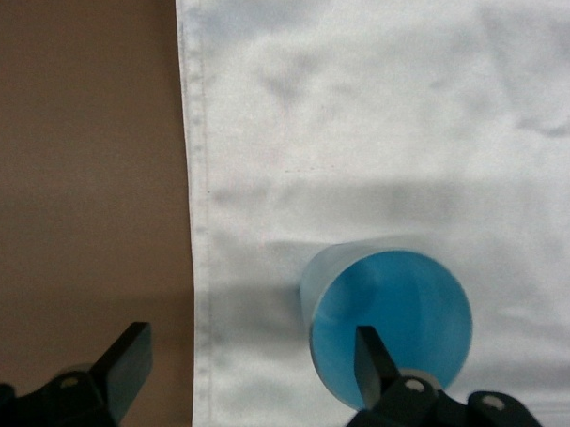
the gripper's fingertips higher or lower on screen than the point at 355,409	Higher.
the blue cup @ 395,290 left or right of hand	Right.
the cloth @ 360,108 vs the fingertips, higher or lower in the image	Higher.
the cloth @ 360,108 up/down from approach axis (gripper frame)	Up: 11.9 centimetres.
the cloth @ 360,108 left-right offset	Right: 6.5 centimetres.
